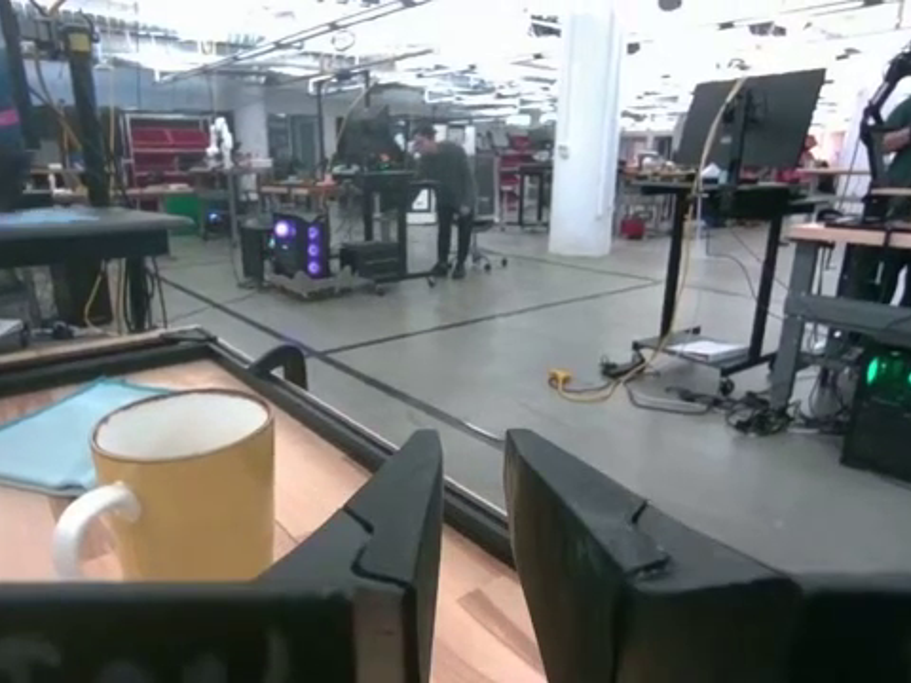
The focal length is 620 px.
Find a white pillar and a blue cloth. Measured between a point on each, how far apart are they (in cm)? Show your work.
White pillar: at (593, 38), depth ≈ 486.7 cm
Blue cloth: at (27, 456), depth ≈ 52.9 cm
Gap in the image plane ≈ 309.6 cm
Depth gap = 486.7 - 52.9 = 433.8 cm
Total distance = sqrt(gap in the image plane^2 + depth gap^2) = sqrt(309.6^2 + 433.8^2) = 532.9 cm
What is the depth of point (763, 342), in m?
3.265
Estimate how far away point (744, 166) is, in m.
2.764
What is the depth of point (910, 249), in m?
2.342
